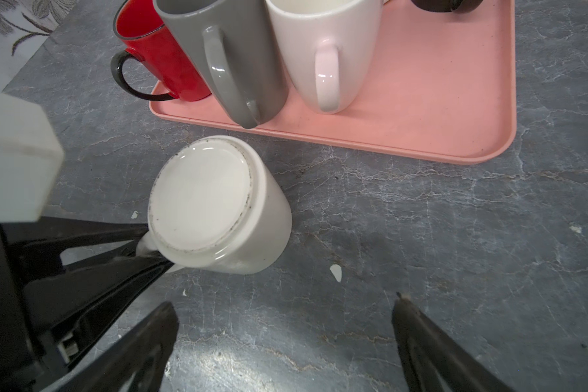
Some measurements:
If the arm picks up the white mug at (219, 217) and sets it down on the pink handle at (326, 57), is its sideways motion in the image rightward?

yes

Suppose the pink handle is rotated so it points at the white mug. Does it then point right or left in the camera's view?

left

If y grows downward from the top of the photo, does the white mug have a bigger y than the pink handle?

yes

